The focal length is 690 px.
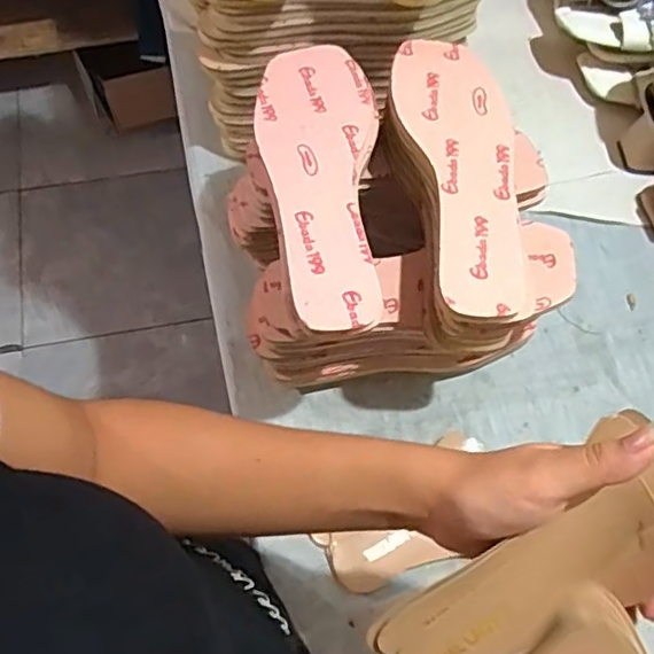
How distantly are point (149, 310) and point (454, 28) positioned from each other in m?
1.082

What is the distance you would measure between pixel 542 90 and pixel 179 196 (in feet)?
3.343

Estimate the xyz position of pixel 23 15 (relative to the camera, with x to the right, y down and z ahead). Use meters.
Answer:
(-0.688, -0.706, 1.555)

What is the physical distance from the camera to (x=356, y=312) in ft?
1.444

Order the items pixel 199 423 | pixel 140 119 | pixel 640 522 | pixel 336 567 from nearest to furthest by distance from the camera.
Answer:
pixel 640 522 < pixel 199 423 < pixel 336 567 < pixel 140 119

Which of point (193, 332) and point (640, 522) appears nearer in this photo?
point (640, 522)

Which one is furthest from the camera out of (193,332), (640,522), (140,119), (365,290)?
(140,119)

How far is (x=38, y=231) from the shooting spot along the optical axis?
161.9cm

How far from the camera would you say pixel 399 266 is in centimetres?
52.4

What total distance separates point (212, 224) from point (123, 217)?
101.7cm

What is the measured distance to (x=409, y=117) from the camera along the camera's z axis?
507mm

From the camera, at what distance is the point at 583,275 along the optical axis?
674 millimetres

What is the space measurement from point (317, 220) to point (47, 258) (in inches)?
51.42

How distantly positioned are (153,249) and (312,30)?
1.080 metres

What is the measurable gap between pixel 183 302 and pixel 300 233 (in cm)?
109.2

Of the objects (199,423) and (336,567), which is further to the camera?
(336,567)

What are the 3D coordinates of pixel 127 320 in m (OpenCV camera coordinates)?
(-0.443, -0.014, 1.525)

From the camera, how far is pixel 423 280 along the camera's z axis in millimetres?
521

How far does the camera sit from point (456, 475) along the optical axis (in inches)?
12.29

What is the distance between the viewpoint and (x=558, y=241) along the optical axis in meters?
0.545

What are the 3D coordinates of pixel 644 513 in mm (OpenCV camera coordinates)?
(134, 79, 290)

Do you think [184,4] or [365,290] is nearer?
[365,290]

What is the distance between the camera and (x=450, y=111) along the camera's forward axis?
1.676 feet
